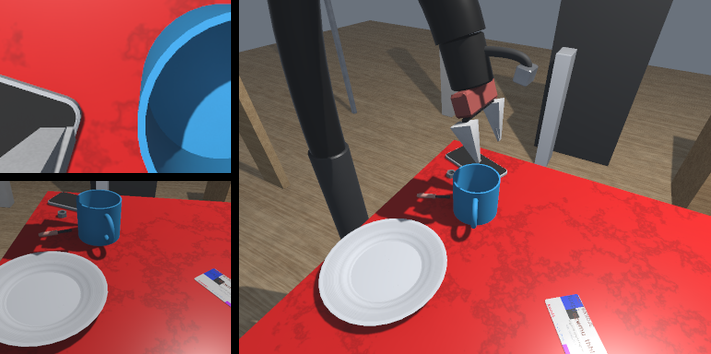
So how far away from us is the surface at x=60, y=87 in this picture (inches)? -> Approx. 10.2 inches
Would you say the surface at x=164, y=8 lies more than 5 inches from where the camera is? -> Yes
Depth of the surface at x=179, y=154 from the viewer (inches)? -> Approx. 9.6 inches
What's the distance to the surface at x=207, y=118 from the camera position (inches)? -> Approx. 10.0 inches
